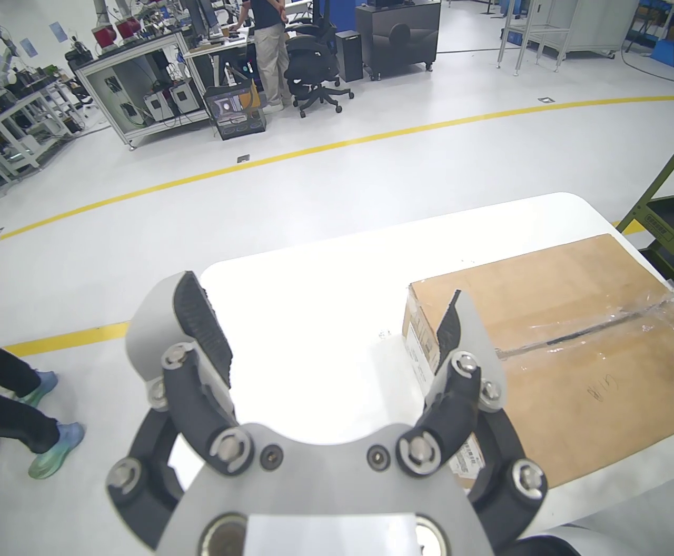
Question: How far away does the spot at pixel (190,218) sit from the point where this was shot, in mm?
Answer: 1764 mm.

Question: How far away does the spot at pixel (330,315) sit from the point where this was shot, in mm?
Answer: 492 mm.

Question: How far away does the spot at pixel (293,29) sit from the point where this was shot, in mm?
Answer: 2159 mm.

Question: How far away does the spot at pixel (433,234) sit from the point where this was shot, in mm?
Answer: 569 mm.

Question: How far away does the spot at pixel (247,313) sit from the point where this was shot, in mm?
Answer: 522 mm.

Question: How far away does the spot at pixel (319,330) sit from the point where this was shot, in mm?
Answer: 477 mm.

